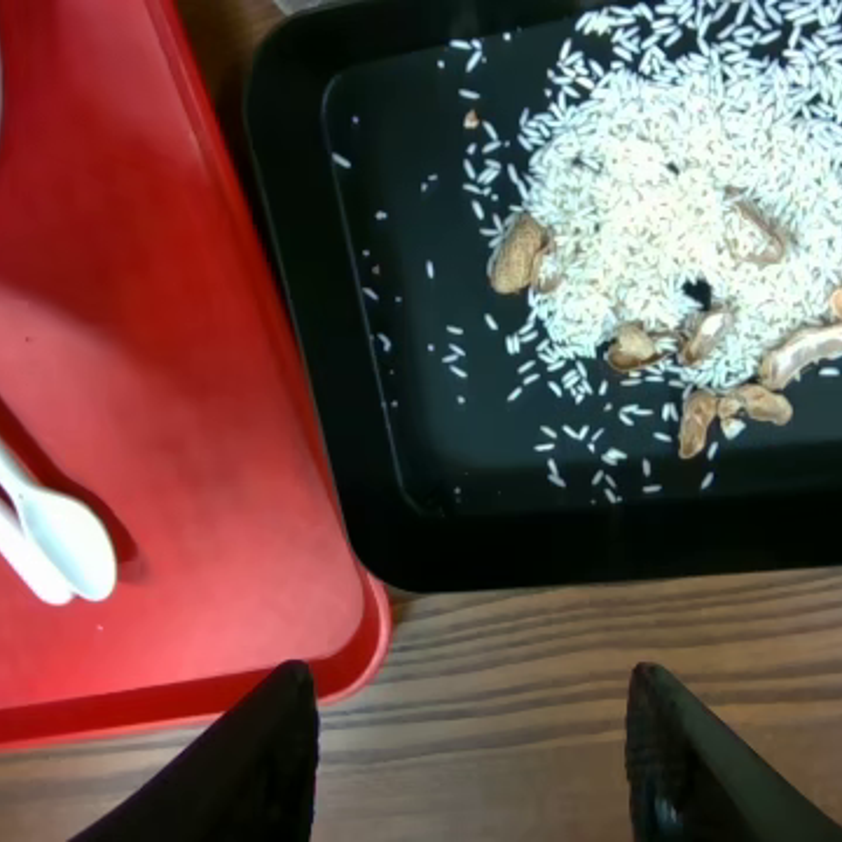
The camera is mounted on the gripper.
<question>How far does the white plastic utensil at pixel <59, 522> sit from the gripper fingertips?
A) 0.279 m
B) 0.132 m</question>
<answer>A</answer>
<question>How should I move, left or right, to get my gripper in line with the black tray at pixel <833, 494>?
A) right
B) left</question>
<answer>A</answer>
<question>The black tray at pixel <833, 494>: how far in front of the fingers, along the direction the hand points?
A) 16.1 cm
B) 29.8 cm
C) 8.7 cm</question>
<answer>A</answer>
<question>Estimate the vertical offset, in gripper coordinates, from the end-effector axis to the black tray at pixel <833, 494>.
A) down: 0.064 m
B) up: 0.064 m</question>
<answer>A</answer>
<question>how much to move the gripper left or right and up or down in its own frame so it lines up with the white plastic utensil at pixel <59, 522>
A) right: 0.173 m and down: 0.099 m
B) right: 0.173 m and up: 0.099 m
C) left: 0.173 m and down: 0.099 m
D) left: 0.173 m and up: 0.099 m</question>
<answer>C</answer>
